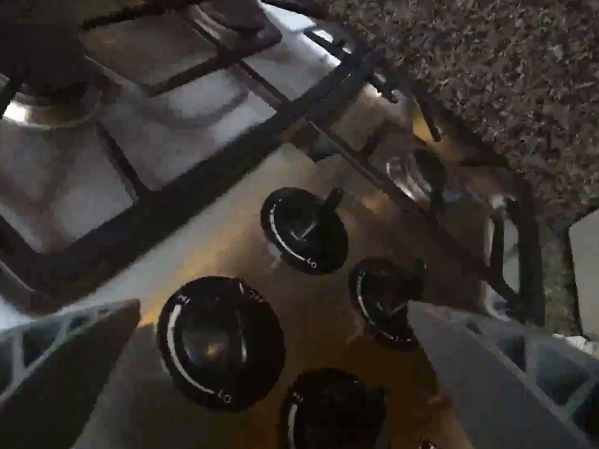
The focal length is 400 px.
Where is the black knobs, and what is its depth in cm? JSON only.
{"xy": [221, 342], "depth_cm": 19.3}
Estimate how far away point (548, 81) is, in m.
0.475
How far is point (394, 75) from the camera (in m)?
0.493
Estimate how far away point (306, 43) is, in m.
0.437
